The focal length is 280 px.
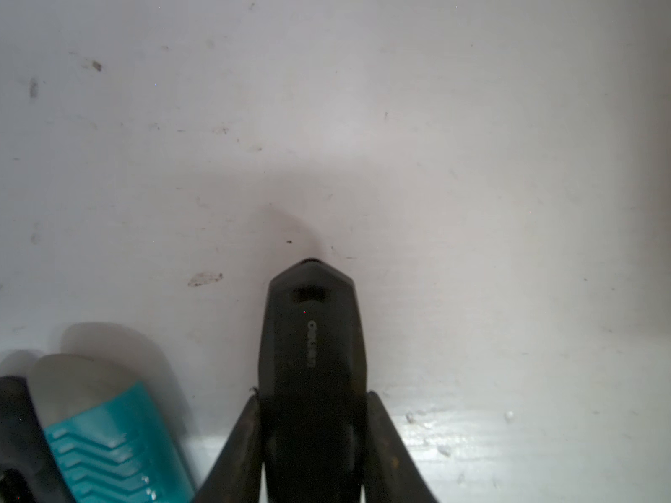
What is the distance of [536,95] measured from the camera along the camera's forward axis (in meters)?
0.114

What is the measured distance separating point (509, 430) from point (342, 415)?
0.252ft

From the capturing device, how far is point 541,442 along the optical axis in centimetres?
11.7

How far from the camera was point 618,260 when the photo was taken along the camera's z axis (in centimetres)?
11.8

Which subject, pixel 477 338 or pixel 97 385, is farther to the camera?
pixel 477 338

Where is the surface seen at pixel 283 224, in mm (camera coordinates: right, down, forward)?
(-20, -9, 105)

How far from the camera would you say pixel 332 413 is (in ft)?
0.256

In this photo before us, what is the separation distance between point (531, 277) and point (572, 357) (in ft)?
0.107

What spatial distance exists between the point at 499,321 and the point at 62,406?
0.510ft

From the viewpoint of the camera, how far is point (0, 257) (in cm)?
9.3

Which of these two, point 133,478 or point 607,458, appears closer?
point 133,478

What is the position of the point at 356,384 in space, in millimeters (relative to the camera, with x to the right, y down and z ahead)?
(6, 36, 84)

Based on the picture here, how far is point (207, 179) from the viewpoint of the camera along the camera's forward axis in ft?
0.332

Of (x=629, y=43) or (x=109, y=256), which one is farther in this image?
(x=629, y=43)

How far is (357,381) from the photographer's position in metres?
0.084

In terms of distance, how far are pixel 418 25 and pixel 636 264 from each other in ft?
0.388

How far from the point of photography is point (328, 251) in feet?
0.350
